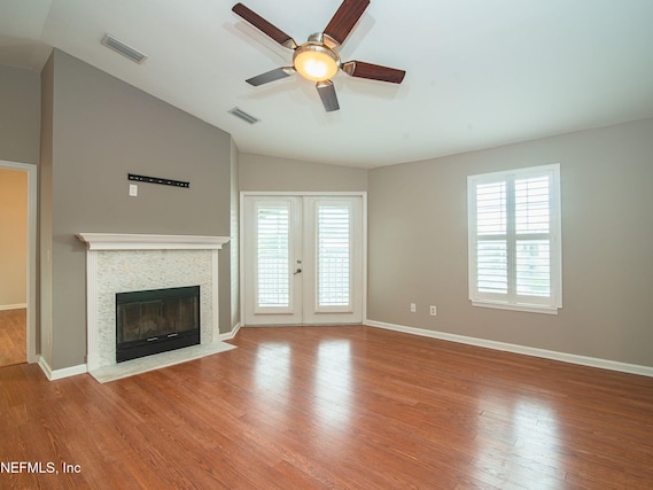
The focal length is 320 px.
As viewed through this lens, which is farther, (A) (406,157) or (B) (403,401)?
(A) (406,157)

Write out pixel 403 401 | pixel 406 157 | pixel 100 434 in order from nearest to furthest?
pixel 100 434
pixel 403 401
pixel 406 157

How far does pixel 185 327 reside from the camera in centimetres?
408

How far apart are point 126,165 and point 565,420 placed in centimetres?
473

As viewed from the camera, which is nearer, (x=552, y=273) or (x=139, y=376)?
(x=139, y=376)

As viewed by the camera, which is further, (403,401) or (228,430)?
(403,401)

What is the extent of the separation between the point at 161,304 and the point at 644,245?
5295 millimetres

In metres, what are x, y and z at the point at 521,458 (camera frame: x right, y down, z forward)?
(1.21, 1.33, 2.03)

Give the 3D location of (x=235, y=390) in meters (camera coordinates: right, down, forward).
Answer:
(-0.82, 1.31, 2.89)

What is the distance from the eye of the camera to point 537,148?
153 inches

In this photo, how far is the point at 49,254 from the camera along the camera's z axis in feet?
10.3

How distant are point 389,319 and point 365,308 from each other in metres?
0.45

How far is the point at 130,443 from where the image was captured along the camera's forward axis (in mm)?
2112

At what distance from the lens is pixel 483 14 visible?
81.4 inches

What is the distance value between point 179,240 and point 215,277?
729 mm

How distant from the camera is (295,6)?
216cm

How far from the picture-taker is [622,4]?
6.32ft

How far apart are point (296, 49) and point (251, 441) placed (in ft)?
8.45

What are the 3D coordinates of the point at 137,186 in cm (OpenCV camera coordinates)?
(-216, -66, 364)

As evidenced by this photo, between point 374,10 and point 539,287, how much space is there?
11.4 ft

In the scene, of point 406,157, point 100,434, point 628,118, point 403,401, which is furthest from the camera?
point 406,157

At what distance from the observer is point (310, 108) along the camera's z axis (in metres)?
3.51

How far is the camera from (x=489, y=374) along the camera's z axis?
3339 mm
